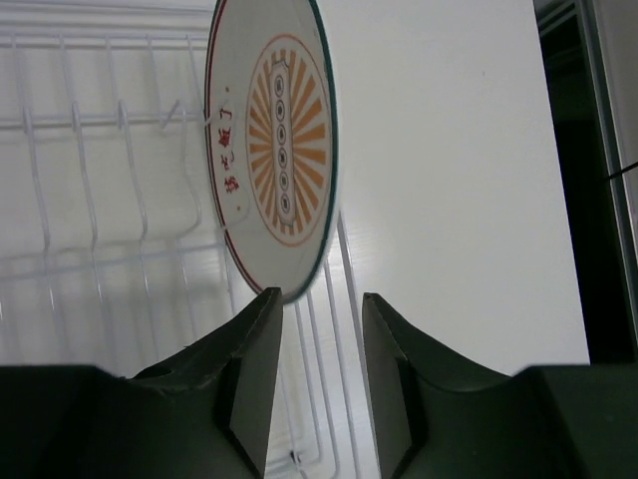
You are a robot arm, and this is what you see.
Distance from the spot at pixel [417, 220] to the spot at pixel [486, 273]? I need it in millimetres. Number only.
102
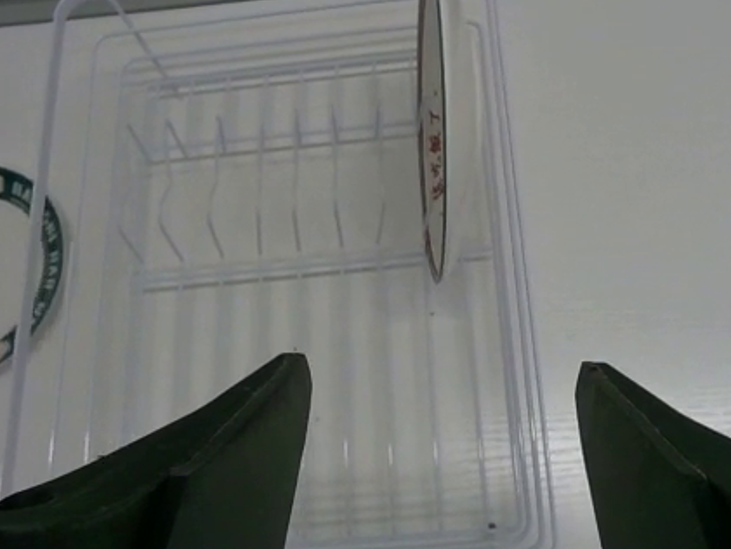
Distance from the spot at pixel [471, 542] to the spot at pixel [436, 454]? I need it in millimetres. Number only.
62
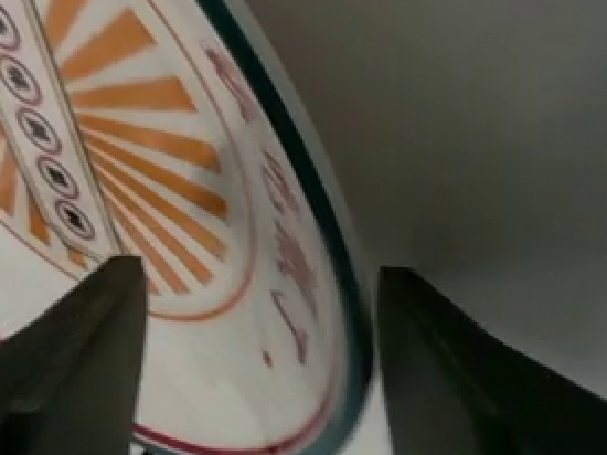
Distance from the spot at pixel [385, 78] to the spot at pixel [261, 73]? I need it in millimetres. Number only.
18
